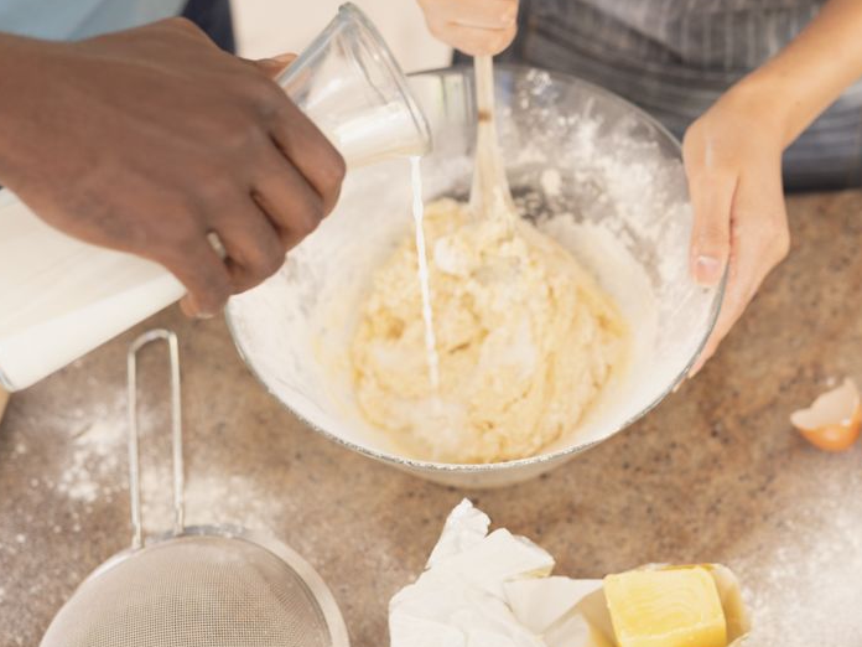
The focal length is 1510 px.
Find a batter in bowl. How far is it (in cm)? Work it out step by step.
Pixel: (483, 341)
Opposite edges: (354, 378), (614, 304)
Span in pixels = sqrt((614 - 354)^2 + (378 - 304)^2) = 270 px
True span: about 16.3 cm
Distance = focal length * true span / span in pixels = 1510 * 16.3 / 270 = 91.2 cm
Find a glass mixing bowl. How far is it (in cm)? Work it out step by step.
Pixel: (559, 191)
Opposite edges: (242, 356), (684, 184)
Span in pixels = sqrt((684 - 242)^2 + (356 - 184)^2) = 474 px
True span: about 29.6 cm
Distance = focal length * true span / span in pixels = 1510 * 29.6 / 474 = 94.3 cm
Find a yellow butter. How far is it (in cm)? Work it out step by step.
Pixel: (664, 617)
Opposite edges: (617, 636), (718, 598)
Span in pixels = sqrt((718 - 617)^2 + (636 - 598)^2) = 108 px
True span: about 5.8 cm
Distance = focal length * true span / span in pixels = 1510 * 5.8 / 108 = 81.1 cm
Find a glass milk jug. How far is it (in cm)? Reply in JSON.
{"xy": [117, 289], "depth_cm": 69.4}
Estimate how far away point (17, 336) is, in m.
0.69
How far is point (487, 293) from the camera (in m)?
0.91
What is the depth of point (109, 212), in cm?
63.9
